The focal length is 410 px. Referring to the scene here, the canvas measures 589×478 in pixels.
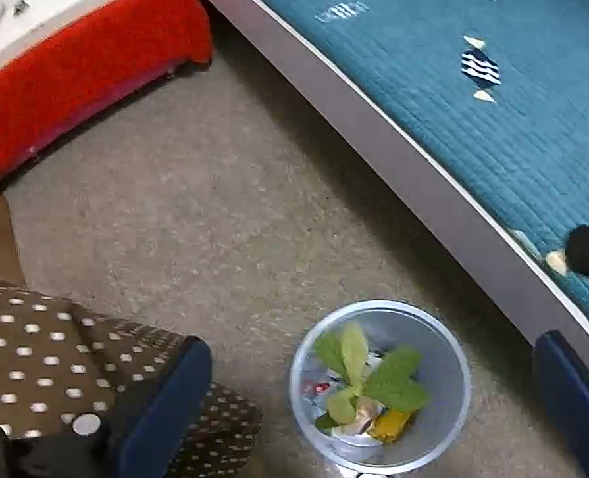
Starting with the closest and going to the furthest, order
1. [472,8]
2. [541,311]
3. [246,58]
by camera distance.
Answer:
[541,311], [472,8], [246,58]

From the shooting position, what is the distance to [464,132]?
48.1 centimetres

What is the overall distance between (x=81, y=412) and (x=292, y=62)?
2.281 ft

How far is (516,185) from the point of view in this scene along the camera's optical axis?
440 mm

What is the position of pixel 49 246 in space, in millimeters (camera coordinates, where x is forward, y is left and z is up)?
(925, 651, -26)

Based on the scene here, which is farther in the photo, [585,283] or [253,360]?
[253,360]

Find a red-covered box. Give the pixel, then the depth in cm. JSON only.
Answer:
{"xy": [85, 62], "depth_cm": 88.7}

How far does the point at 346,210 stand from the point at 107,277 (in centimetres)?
58.6

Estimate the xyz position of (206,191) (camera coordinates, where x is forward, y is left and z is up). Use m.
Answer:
(0.968, 0.217, 0.113)

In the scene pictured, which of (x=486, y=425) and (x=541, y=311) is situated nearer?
(x=541, y=311)

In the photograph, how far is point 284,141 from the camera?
102.2 cm

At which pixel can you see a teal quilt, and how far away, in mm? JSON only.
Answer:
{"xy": [532, 82], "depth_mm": 526}

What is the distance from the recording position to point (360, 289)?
837mm

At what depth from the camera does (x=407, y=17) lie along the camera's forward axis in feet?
1.990

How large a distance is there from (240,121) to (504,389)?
0.921 m

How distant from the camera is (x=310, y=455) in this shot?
69.7 centimetres

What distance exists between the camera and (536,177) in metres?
0.443

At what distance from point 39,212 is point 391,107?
0.971 metres

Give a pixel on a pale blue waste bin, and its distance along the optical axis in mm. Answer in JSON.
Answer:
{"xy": [450, 401], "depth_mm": 542}

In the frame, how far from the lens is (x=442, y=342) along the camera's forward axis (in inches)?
21.25
